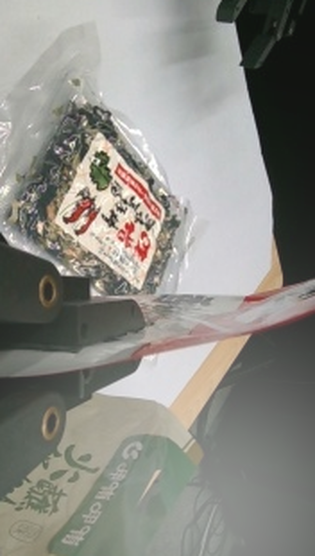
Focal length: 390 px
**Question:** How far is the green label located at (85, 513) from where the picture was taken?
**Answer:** roughly 16.8 centimeters

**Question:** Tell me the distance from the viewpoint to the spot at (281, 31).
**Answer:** roughly 46.3 centimeters

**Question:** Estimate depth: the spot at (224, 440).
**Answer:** roughly 165.7 centimeters

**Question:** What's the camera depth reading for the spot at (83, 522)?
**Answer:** roughly 16.3 centimeters

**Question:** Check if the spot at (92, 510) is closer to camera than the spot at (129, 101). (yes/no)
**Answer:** yes

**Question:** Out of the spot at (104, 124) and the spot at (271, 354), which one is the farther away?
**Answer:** the spot at (271, 354)

